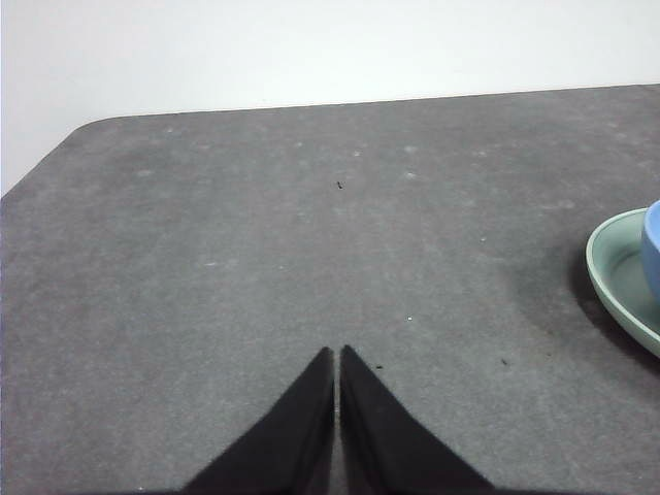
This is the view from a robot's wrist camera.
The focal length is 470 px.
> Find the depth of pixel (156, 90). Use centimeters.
65.2
